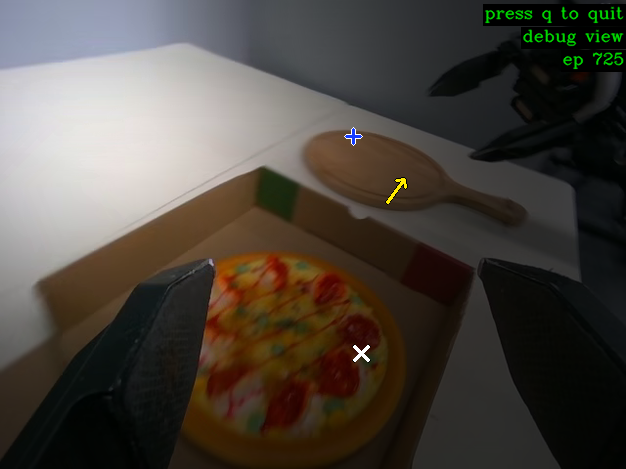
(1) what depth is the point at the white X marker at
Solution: 9.9 in.
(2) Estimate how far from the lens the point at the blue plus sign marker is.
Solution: 22.1 in.
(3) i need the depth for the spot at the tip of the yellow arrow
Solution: 19.2 in.
